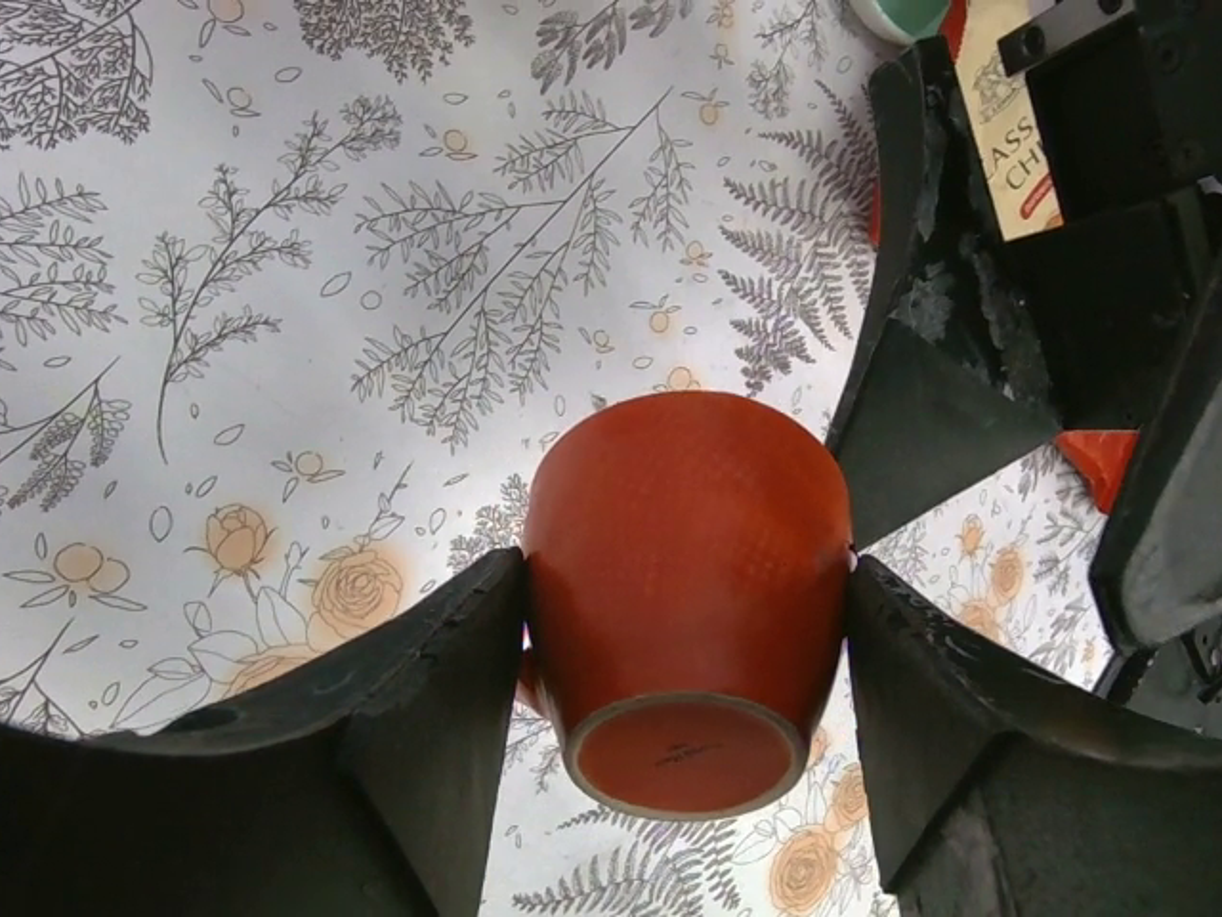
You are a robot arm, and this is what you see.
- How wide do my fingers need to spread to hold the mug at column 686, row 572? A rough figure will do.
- About 52 mm
